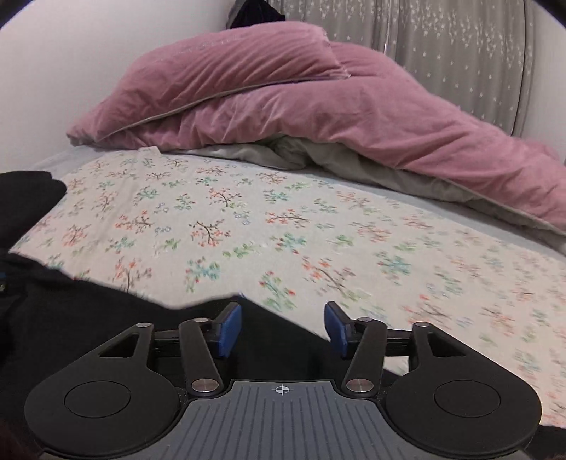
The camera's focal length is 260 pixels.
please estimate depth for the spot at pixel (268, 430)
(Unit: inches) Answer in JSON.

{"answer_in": 1.6}

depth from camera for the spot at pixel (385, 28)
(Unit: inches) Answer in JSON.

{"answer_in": 54.6}

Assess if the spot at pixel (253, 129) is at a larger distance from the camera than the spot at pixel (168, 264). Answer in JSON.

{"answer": true}

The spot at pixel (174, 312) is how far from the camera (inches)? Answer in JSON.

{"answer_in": 7.6}

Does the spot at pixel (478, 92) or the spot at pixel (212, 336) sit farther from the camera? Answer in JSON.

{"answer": "spot at pixel (478, 92)"}

